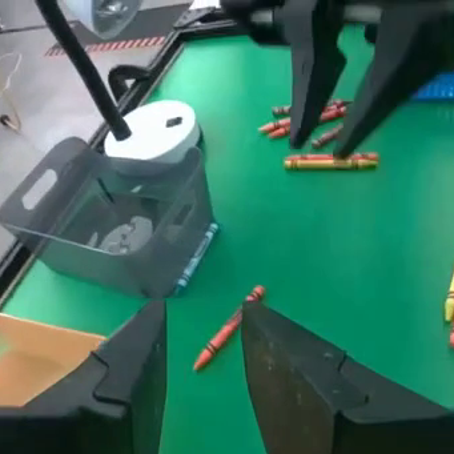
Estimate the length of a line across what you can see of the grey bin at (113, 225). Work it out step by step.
Physical size: about 22.2 cm
Edges: (1, 209), (209, 225)
Size in pixels = sqrt((209 - 1)^2 + (225 - 209)^2) = 209 px
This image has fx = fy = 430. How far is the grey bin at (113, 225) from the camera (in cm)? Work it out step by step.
Distance from the camera = focal length * physical size / size in pixels = 430 * 22.2 / 209 = 45.7 cm
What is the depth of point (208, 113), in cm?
58.7
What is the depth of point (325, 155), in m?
0.458
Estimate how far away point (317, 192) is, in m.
0.437
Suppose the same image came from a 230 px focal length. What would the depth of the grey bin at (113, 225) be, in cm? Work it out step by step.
Distance from the camera = focal length * physical size / size in pixels = 230 * 22.2 / 209 = 24.4 cm
